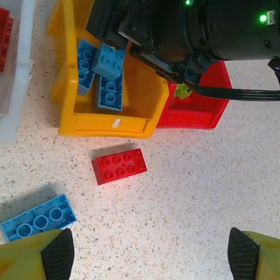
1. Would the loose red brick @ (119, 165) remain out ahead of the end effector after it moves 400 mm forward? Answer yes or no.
no
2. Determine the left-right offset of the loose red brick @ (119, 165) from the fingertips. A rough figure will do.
39 mm to the left
